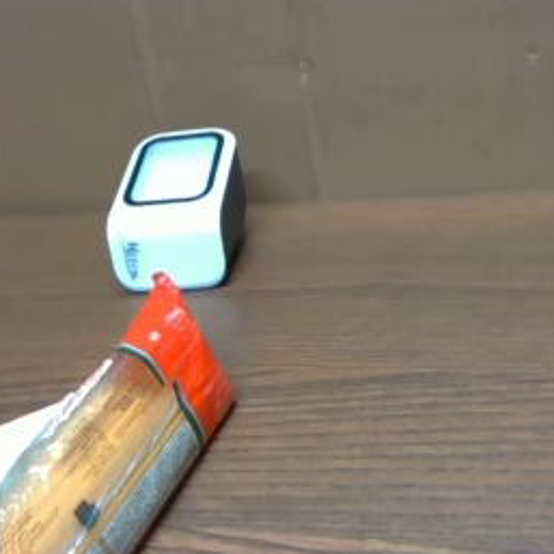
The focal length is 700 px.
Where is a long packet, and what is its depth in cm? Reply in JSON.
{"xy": [91, 479], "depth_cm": 30.0}
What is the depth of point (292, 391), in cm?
41.0
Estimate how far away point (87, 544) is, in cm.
28.8
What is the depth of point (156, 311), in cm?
37.6
